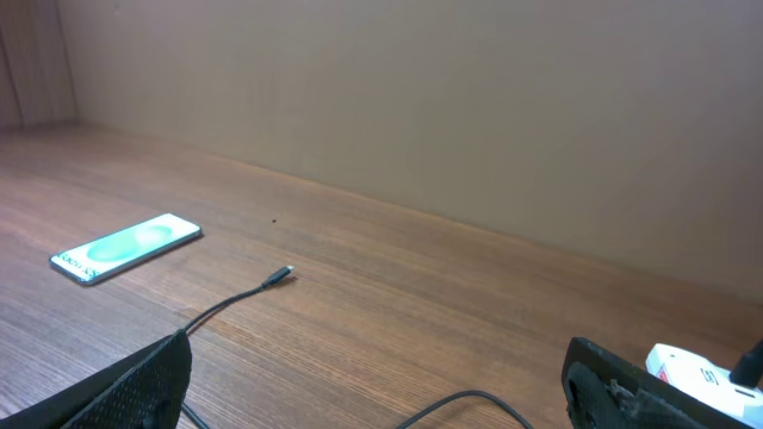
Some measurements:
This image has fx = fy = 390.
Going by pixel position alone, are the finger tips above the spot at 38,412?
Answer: Yes
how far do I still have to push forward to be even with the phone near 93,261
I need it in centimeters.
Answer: 27.5 cm
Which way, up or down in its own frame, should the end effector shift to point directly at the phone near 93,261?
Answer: Down
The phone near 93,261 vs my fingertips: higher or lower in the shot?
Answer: Higher
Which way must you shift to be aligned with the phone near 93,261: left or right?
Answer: Left
